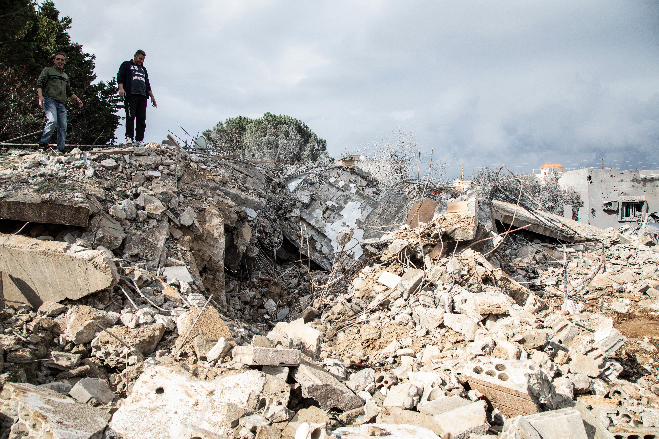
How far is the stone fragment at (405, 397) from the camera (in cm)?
268.8
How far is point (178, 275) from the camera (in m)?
4.109
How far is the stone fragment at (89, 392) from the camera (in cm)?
234.2
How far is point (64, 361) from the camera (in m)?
2.512
